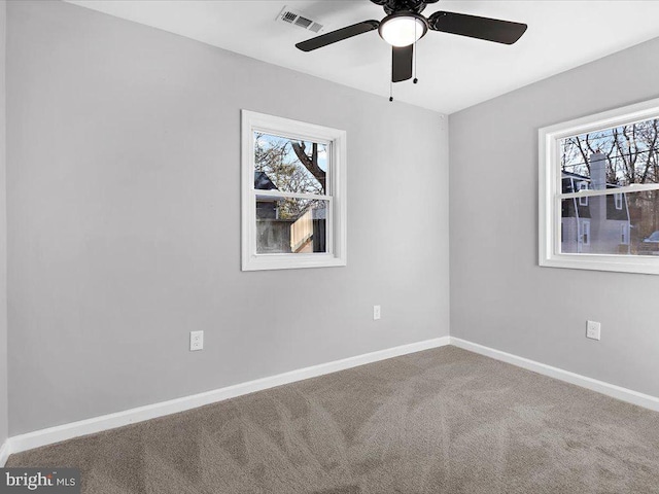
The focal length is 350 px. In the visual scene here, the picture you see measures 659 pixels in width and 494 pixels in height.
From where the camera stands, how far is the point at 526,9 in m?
2.05

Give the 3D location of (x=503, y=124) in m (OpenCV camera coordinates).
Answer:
(1.59, -1.13, 3.24)

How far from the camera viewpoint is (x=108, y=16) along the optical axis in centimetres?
208

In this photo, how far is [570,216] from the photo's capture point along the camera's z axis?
114 inches

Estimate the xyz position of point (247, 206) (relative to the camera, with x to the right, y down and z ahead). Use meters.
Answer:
(-0.60, -0.30, 2.58)

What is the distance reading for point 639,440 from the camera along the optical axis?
1964 millimetres

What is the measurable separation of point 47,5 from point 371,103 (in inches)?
91.2

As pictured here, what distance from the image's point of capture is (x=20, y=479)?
1592mm

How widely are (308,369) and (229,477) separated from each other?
3.99 ft

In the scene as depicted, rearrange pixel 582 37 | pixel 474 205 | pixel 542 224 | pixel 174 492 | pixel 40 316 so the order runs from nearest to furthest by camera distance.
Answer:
pixel 174 492, pixel 40 316, pixel 582 37, pixel 542 224, pixel 474 205

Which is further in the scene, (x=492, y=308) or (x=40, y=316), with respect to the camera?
(x=492, y=308)

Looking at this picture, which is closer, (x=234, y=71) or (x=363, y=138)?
(x=234, y=71)

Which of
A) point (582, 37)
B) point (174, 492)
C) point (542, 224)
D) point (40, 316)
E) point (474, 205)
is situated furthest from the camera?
point (474, 205)

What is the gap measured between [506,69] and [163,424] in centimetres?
350

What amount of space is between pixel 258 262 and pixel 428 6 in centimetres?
197

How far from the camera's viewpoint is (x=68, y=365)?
1.99 meters

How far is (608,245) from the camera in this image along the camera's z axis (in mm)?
2670

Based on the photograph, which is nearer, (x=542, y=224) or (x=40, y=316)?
(x=40, y=316)

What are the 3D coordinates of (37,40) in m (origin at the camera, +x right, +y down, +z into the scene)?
(-1.57, -1.11, 1.90)

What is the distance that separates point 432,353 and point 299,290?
157 centimetres

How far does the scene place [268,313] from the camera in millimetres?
2670

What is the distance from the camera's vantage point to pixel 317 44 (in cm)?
192

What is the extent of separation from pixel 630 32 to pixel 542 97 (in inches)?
28.1
